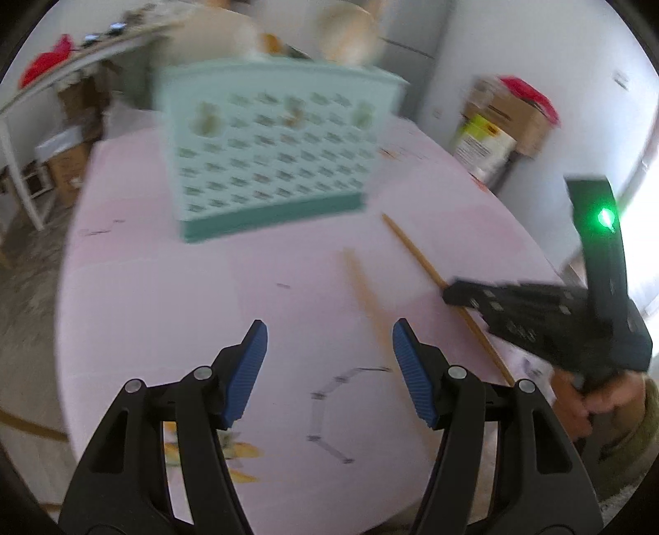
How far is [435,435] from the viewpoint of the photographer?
0.130 m

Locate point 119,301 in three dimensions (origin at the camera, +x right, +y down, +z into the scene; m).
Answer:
(-0.165, 0.031, 0.144)

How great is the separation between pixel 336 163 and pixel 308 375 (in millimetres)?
171

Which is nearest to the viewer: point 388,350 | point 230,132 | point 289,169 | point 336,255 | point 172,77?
point 172,77

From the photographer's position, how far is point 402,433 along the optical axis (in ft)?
0.427

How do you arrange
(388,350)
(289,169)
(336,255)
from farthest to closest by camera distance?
(336,255), (289,169), (388,350)

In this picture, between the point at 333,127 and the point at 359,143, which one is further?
the point at 359,143

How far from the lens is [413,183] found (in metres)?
0.335

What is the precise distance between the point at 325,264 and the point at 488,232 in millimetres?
244

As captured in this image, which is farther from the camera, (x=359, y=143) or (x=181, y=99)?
(x=359, y=143)

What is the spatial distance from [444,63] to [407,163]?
1.869 m

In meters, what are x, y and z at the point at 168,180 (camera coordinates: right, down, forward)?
(-0.192, -0.096, 0.243)

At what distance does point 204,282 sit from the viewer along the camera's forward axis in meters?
0.175

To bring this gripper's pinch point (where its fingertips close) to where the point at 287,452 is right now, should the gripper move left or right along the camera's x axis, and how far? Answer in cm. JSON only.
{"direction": "left", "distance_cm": 2.5}

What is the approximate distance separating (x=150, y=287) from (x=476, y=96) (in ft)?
5.176

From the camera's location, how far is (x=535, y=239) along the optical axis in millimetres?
1225

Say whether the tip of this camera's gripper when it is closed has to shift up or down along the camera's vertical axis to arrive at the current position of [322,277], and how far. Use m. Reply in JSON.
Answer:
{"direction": "up", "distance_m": 0.022}

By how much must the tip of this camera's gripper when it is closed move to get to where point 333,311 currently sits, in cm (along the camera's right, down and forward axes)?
(0.2, 0.1, 5.1)

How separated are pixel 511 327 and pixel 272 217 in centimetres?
20.6

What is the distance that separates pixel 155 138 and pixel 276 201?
0.312 meters

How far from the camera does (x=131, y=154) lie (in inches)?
10.81

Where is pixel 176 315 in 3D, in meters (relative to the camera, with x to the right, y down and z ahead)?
(-0.110, 0.038, 0.152)

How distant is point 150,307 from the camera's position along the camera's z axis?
150mm

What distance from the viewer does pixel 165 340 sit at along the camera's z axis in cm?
13.8

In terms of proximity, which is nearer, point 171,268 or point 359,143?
point 171,268

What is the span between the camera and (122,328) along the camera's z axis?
132mm

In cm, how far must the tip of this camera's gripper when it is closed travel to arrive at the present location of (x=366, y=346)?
5.1
